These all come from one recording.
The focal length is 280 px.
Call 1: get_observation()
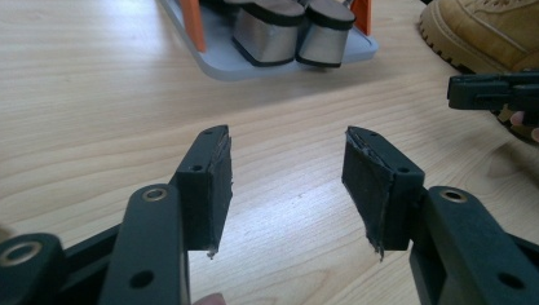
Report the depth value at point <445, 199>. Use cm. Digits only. 7.0
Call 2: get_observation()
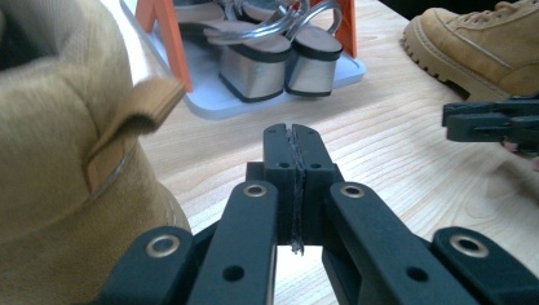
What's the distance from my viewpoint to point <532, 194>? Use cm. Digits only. 29.2
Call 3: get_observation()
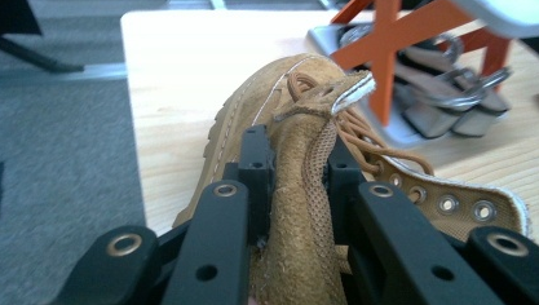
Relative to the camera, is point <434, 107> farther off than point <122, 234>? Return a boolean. True
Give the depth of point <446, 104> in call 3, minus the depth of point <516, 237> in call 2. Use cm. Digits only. 5.9
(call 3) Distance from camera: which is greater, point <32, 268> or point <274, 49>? point <32, 268>
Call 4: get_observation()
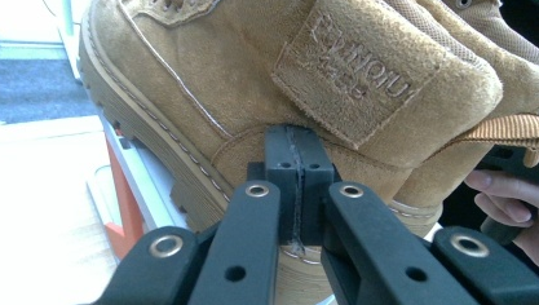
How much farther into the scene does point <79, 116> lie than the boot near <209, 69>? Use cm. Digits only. 98.2
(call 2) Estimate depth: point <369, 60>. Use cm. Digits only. 41.1
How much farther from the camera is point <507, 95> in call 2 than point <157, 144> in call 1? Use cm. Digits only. 12.9
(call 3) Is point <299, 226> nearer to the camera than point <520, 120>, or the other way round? point <299, 226>
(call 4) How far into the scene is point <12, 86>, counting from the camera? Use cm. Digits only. 109.2
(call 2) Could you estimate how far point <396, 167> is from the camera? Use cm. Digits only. 27.2
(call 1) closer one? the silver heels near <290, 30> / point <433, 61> silver heels near <290, 30>
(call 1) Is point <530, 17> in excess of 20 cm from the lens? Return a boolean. True
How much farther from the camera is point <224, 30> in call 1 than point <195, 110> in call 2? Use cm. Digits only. 4.7
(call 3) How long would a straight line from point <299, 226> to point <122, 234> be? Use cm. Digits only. 4.4
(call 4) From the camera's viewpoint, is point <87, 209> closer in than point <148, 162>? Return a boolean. False
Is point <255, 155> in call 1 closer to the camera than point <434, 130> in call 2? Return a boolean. True
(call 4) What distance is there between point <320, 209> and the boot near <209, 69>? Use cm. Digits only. 9.3
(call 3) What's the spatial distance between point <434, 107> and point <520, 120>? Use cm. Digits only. 23.3
